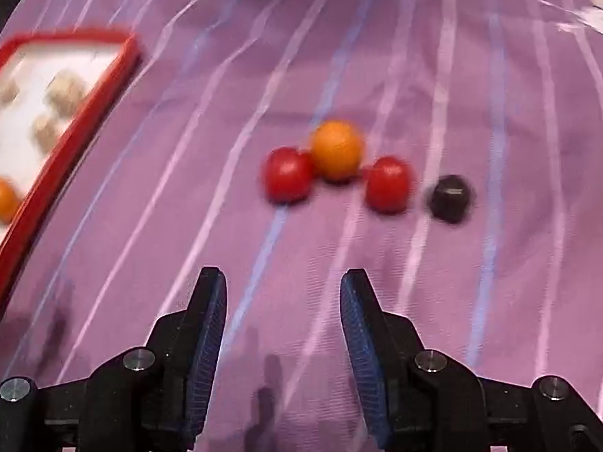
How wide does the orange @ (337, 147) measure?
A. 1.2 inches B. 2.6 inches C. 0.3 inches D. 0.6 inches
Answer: A. 1.2 inches
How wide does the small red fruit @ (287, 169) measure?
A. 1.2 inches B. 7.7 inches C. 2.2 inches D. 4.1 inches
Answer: A. 1.2 inches
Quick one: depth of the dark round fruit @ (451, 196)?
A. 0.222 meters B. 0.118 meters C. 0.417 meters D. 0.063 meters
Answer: A. 0.222 meters
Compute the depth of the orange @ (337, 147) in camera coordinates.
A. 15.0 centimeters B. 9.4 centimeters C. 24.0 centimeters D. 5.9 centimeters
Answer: C. 24.0 centimeters
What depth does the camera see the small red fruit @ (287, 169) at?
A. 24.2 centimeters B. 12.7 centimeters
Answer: A. 24.2 centimeters
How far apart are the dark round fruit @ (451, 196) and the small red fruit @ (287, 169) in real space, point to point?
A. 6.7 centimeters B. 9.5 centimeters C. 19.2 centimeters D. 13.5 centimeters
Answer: B. 9.5 centimeters
